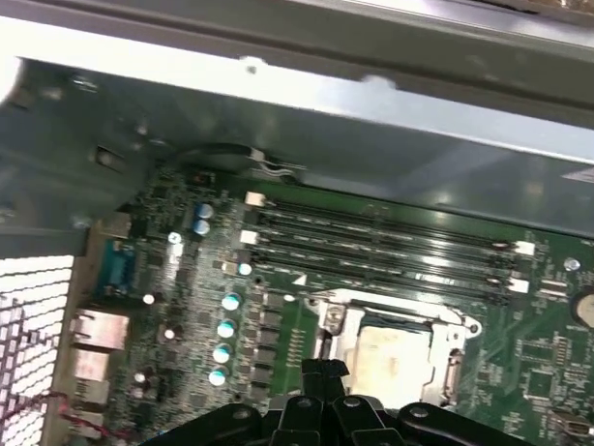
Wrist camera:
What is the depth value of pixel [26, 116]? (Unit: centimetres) 9
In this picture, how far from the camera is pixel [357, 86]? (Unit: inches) 3
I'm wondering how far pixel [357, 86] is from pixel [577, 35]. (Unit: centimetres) 27
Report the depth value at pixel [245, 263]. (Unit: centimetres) 21
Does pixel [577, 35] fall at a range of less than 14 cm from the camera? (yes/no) No
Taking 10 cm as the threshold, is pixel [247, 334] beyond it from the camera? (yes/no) Yes
